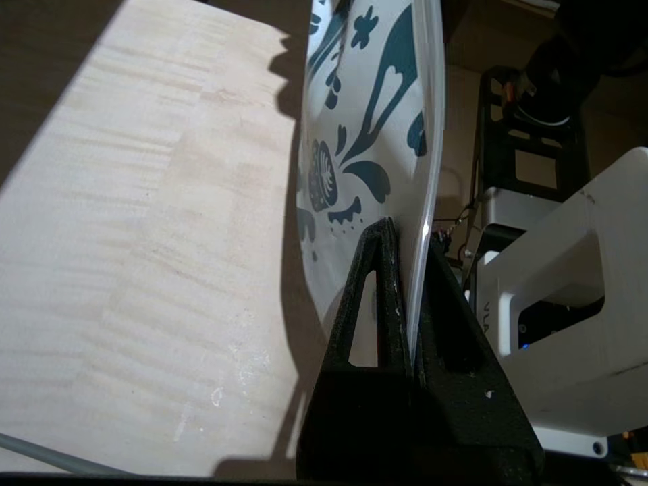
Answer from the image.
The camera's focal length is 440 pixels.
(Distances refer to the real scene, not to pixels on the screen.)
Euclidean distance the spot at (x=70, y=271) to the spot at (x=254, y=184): 0.117 meters
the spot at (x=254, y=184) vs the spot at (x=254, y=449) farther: the spot at (x=254, y=184)
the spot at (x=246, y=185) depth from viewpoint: 0.296 meters
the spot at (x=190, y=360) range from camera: 0.242 meters
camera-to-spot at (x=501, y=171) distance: 0.528 meters
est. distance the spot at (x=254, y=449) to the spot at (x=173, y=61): 0.269 meters
